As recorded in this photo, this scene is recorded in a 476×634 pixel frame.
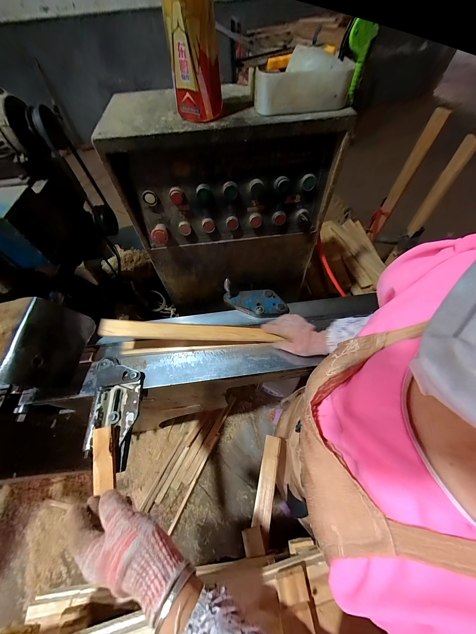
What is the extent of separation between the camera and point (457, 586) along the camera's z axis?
0.132 m

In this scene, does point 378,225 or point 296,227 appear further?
point 378,225

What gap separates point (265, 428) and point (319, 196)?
1137 mm

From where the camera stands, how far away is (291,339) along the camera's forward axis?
0.583 m

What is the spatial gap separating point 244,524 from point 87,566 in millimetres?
1029

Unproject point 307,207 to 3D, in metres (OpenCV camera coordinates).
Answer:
(0.154, -0.244, 0.493)

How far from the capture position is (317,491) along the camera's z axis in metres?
0.248

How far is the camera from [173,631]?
216 millimetres

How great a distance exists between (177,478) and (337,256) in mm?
1373

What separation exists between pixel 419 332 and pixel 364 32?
43.9 cm

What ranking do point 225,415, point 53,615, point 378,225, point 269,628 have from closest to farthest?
point 269,628
point 53,615
point 378,225
point 225,415

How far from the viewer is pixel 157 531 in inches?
10.64

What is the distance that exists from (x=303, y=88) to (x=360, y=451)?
19.85 inches

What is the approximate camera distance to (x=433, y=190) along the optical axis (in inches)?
26.92

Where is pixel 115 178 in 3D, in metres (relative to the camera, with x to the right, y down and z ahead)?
(-0.226, -0.256, 0.408)

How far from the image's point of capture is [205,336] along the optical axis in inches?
22.47

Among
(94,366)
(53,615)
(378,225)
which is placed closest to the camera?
(53,615)

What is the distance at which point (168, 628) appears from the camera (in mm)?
218

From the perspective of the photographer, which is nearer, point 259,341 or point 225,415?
point 259,341

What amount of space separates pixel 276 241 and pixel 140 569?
604mm

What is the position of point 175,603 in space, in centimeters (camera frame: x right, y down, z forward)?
(-6.5, 29.7, 22.9)

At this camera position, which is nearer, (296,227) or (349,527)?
(349,527)

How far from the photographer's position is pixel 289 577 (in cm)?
30.8
